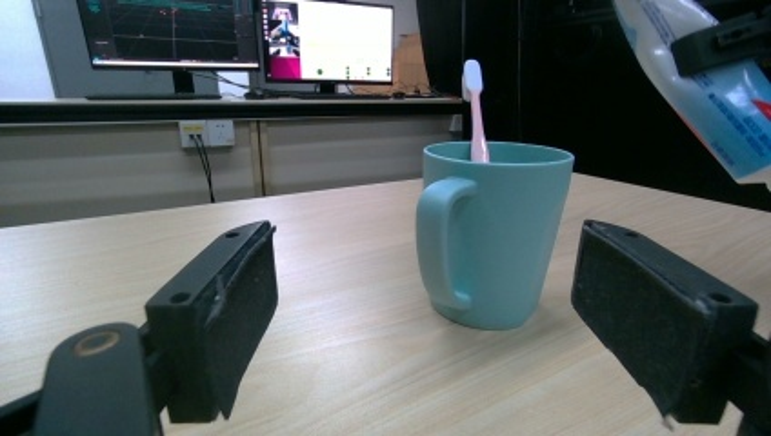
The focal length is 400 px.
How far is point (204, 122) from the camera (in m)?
1.292
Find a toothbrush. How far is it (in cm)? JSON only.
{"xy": [471, 71], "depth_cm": 28.4}
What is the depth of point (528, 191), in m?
0.198
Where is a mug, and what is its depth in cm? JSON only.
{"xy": [491, 204], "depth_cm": 19.9}
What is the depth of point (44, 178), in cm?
113.0
